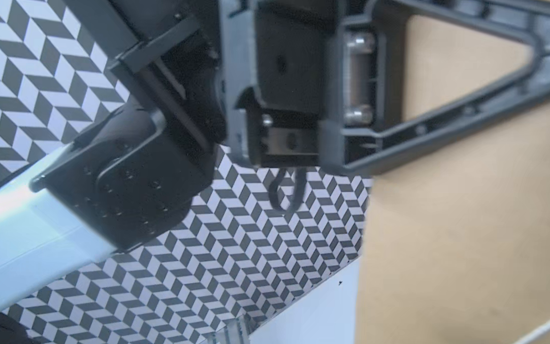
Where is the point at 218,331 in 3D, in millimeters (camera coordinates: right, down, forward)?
(-113, 310, 696)

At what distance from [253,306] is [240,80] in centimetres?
65.0

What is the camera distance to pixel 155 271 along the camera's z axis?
617mm

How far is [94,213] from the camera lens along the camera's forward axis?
0.203 m

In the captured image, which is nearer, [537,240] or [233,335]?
[537,240]

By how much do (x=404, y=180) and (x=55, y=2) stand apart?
1.651 ft

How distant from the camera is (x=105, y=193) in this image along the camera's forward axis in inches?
7.84

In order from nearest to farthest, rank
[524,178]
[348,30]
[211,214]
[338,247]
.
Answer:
[524,178] → [348,30] → [211,214] → [338,247]

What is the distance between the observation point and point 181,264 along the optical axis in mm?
625

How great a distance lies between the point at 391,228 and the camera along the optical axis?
0.432ft

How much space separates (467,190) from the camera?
0.104m

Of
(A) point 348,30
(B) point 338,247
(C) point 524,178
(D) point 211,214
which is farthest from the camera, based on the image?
(B) point 338,247

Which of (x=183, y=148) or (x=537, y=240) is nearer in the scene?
(x=537, y=240)

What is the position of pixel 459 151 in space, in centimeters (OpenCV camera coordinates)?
(6.0, -0.7, 10.4)

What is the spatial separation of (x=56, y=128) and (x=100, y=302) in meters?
0.268

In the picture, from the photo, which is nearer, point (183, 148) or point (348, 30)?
point (348, 30)

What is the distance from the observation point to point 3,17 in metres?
0.483

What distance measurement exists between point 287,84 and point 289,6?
0.020 metres

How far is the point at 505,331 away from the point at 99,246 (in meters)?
0.209

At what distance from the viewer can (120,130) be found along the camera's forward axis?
202 millimetres

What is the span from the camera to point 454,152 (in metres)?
0.106

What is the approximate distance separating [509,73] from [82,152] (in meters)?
0.193

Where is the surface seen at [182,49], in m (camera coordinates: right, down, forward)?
(-0.043, -0.055, 0.193)
